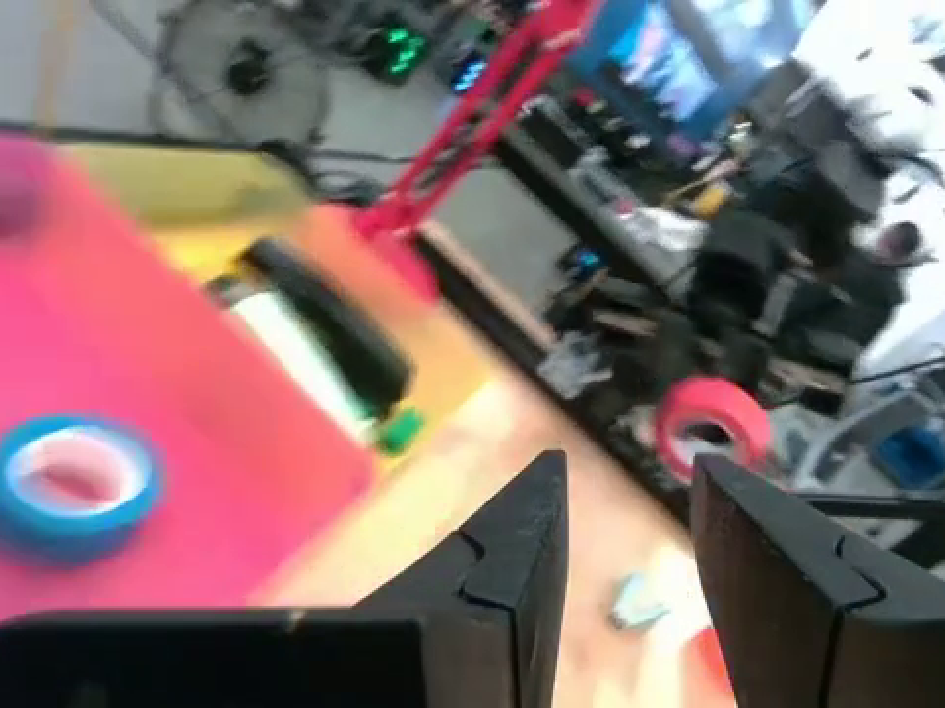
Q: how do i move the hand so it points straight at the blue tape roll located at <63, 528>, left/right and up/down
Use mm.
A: 210 mm to the left; 92 mm down.
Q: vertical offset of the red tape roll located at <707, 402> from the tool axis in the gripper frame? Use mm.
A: 93 mm down.
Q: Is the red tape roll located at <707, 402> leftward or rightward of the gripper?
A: Right.
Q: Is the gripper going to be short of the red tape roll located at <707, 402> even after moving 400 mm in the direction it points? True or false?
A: False.
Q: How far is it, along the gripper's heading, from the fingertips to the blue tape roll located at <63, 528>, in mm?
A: 116 mm.
